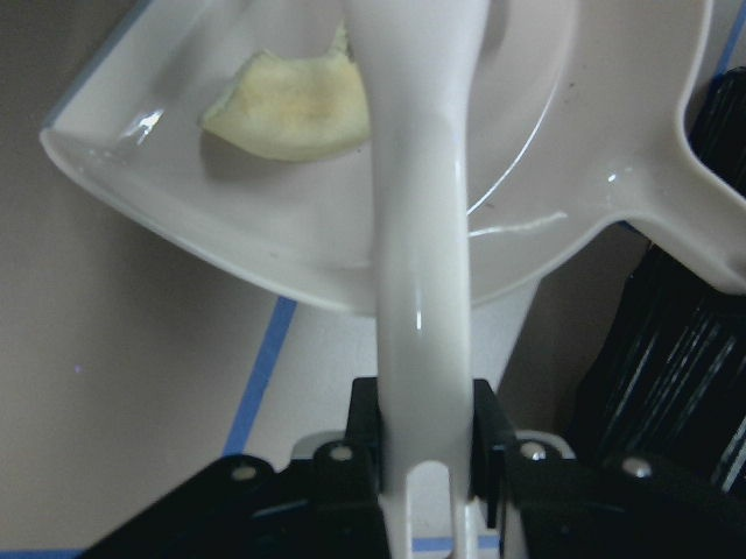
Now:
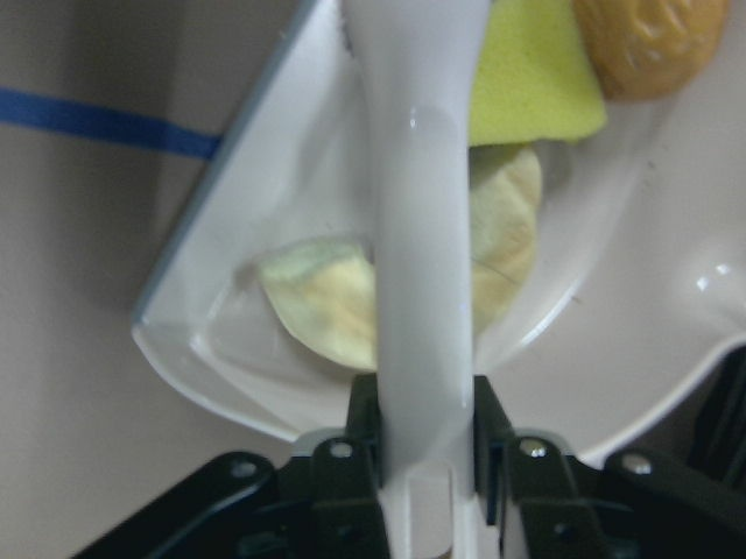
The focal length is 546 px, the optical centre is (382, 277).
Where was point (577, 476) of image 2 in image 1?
on the gripper
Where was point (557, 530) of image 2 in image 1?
on the gripper
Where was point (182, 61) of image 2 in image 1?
out of view
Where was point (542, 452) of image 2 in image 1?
on the gripper
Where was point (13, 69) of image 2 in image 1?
out of view
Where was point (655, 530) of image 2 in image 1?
on the gripper
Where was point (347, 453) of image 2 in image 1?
on the gripper
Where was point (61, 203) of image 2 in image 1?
out of view
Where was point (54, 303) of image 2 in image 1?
out of view
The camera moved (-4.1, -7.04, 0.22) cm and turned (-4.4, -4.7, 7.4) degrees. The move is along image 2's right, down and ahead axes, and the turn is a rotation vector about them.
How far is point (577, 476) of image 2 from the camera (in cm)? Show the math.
Match in image 1: it moves with the camera, so can't triangulate
Estimated depth ≈ 10.6 cm
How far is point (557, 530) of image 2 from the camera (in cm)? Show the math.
Match in image 1: it moves with the camera, so can't triangulate
Estimated depth ≈ 8.1 cm
